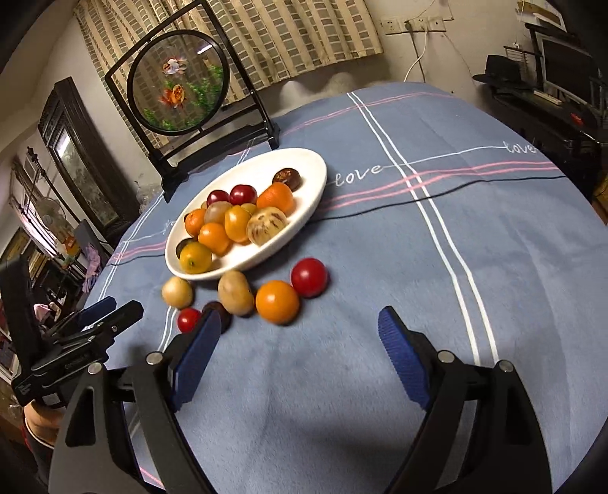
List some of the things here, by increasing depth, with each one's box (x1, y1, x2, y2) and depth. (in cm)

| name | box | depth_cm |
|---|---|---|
| red cherry | [291, 258, 328, 298] | 18.6 |
| brown chestnut | [201, 301, 233, 334] | 20.6 |
| red cherry | [177, 307, 201, 333] | 20.6 |
| red cherry | [230, 184, 258, 205] | 30.2 |
| brown chestnut | [272, 168, 302, 192] | 30.4 |
| red cherry | [206, 190, 230, 207] | 32.6 |
| white oval plate | [165, 148, 327, 281] | 38.1 |
| round decorative screen | [127, 30, 230, 135] | 41.1 |

